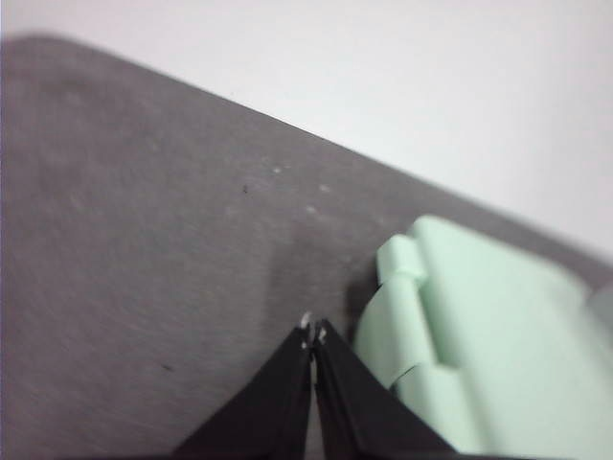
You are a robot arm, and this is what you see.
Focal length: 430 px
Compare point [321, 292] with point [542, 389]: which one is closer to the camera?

Point [542, 389].

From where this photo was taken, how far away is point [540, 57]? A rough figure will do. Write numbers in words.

Sixty-six centimetres.

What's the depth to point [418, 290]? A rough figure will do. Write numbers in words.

Twenty-nine centimetres.

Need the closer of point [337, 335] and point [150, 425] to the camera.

Point [337, 335].

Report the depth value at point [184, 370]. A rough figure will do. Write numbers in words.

Twenty-five centimetres.

